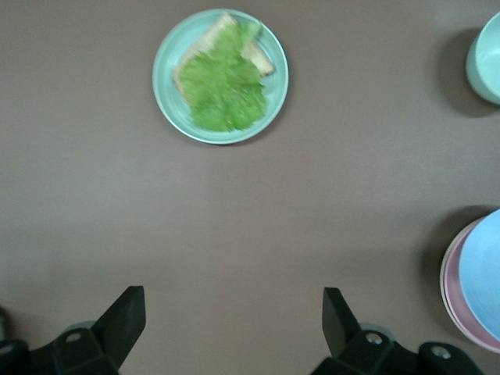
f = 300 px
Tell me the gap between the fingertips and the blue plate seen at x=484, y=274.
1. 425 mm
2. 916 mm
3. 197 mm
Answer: 1.
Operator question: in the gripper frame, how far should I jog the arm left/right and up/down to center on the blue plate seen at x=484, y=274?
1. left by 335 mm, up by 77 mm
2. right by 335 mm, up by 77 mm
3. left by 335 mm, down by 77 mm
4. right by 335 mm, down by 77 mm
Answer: 4.
